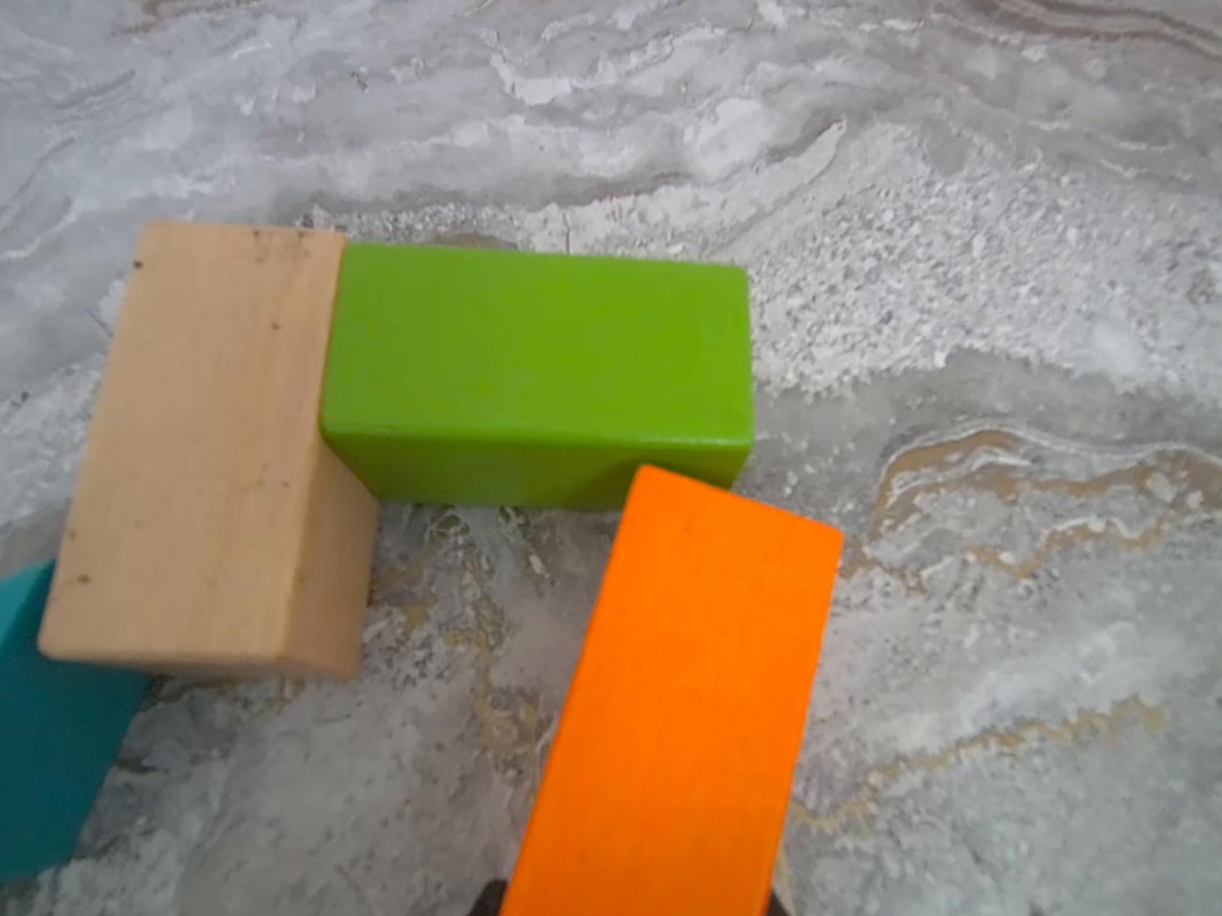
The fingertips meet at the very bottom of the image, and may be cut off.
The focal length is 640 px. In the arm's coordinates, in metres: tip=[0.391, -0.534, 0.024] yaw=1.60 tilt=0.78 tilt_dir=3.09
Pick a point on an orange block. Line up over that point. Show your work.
Orange block: at (675, 747)
Where the gripper would land: (625, 900)
Error right in the picture ≈ 0.004 m
Error up in the picture ≈ 0.021 m
Picture right, in the arm's axes = (cos(yaw), sin(yaw)) = (cos(1.60), sin(1.60)) = (-0.029, 1.000)
Picture up, in the arm's axes = (-sin(yaw), cos(yaw)) = (-1.000, -0.029)
Move = error right × picture right + error up × picture up = 0.004 × (-0.029, 1.000) + 0.021 × (-1.000, -0.029) = (-0.021, 0.003) m
New position = tip + move = (0.391, -0.534) + (-0.021, 0.003) = (0.370, -0.531) m
Length of the move = √((-0.021)² + 0.003²) = 0.021 m
Lined up before the move (within 0.02 m)? 0.021 ≥ 0.02, so no
